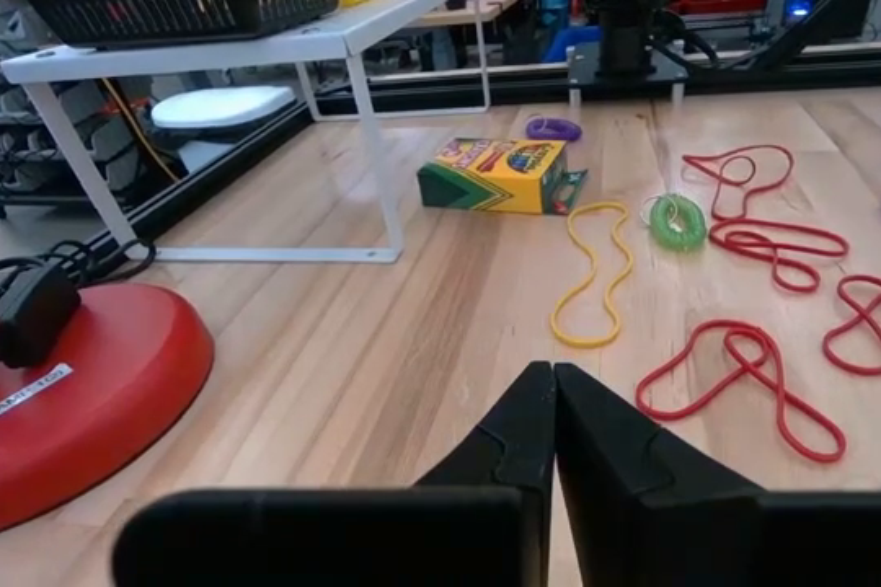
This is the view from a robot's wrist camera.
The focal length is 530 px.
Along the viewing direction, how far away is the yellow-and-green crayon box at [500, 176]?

It's roughly 0.372 metres from the lens.

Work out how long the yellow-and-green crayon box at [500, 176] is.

Around 0.128 metres long.

